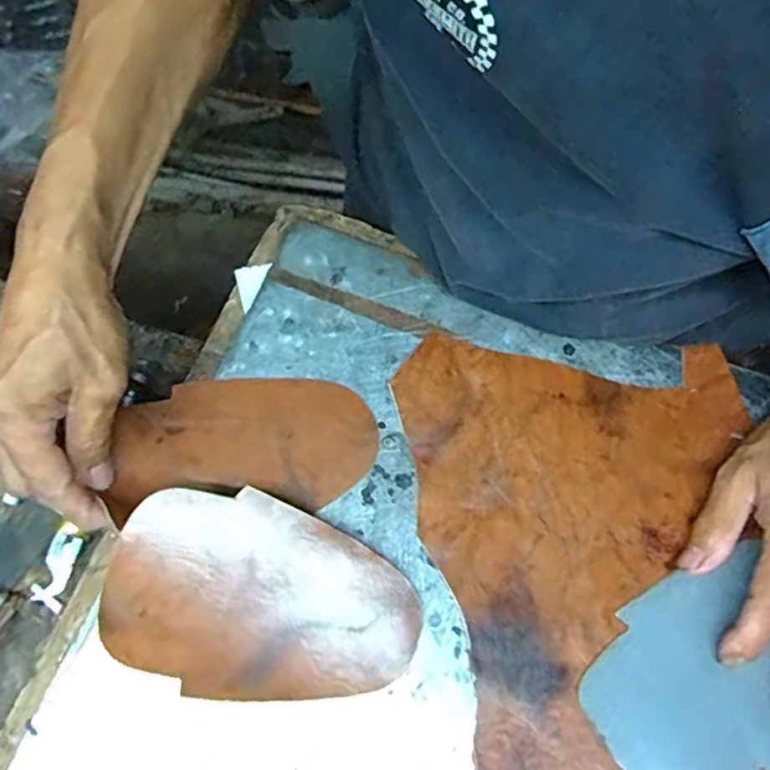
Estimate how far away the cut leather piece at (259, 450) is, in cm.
36.6
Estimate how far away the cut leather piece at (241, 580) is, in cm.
32.3
